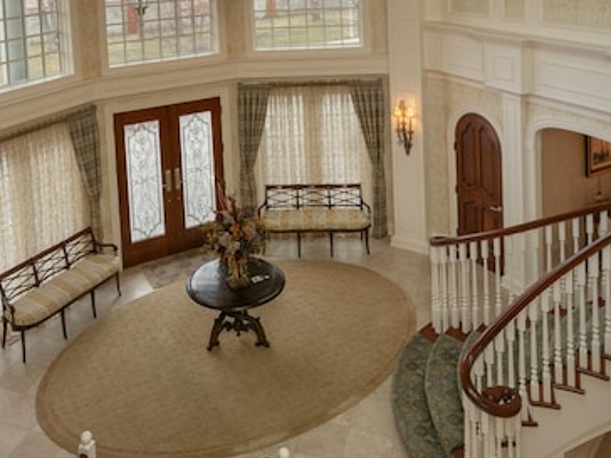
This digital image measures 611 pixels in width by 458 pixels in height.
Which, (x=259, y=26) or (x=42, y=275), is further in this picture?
(x=259, y=26)

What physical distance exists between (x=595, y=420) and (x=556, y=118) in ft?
14.4

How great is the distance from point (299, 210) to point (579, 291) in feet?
22.6

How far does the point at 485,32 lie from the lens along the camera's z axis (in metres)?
10.9

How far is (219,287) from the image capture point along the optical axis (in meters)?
10.0

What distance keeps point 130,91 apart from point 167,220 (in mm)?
2020

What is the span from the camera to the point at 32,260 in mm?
10779

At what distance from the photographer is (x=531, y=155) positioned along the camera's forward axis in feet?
35.4

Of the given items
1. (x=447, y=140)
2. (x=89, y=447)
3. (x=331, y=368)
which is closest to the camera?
(x=89, y=447)

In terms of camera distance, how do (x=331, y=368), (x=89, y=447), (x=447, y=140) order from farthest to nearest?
(x=447, y=140) > (x=331, y=368) > (x=89, y=447)

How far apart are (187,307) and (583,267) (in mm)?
5781

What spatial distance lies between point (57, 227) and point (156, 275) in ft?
5.46

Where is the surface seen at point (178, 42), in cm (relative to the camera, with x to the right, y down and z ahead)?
(-183, -269, 1295)

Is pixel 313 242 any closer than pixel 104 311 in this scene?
No

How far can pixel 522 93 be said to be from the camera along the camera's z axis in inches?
414

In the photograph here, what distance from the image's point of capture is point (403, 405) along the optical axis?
8.77 metres

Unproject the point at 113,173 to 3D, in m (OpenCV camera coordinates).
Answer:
(-2.66, -0.76, 12.45)

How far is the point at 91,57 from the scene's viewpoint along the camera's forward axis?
11.8 metres

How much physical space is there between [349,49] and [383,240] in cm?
286

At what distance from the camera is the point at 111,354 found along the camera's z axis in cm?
1013

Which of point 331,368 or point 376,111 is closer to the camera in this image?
point 331,368

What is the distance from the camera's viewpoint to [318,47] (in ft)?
43.4

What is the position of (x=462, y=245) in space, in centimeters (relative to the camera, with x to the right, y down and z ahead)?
(157, 16, 926)
